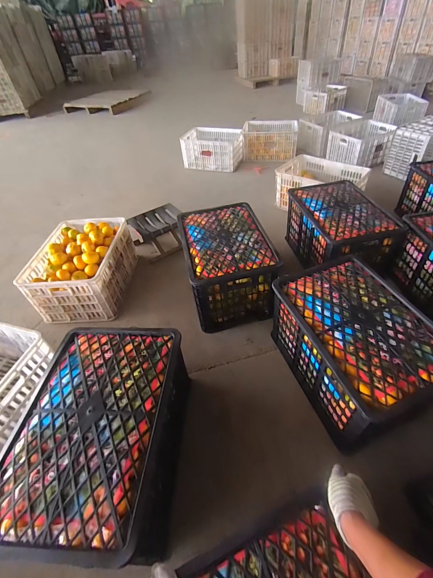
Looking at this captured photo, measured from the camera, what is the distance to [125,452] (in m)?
0.661

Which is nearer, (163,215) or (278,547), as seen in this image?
(278,547)

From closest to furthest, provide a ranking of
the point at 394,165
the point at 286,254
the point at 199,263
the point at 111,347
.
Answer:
the point at 111,347
the point at 199,263
the point at 286,254
the point at 394,165

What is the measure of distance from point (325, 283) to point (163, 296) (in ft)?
2.563

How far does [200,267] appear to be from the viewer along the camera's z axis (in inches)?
41.47

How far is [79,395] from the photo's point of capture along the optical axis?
75.9 cm

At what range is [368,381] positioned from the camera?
71.0 centimetres

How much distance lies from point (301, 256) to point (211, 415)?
2.947 ft

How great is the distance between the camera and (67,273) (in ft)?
4.063

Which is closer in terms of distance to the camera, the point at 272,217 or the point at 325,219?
the point at 325,219

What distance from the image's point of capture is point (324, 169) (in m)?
1.839

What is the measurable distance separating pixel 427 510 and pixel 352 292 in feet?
1.924

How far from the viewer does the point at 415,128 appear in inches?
75.66

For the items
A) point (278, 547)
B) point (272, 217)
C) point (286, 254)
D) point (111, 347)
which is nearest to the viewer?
point (278, 547)

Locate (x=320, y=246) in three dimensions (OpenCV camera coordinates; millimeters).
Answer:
(475, -200, 1230)

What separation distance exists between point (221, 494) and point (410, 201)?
1806mm

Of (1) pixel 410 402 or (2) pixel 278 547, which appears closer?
(2) pixel 278 547

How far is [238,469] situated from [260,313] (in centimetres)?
55.8

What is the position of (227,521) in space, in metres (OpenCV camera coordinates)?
(0.035, 0.653, 0.860)

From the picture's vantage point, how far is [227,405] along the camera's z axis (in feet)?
3.409

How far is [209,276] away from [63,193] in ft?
5.999

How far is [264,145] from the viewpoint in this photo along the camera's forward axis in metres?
2.409

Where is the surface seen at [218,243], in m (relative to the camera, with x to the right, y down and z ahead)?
(0.011, -0.198, 1.136)
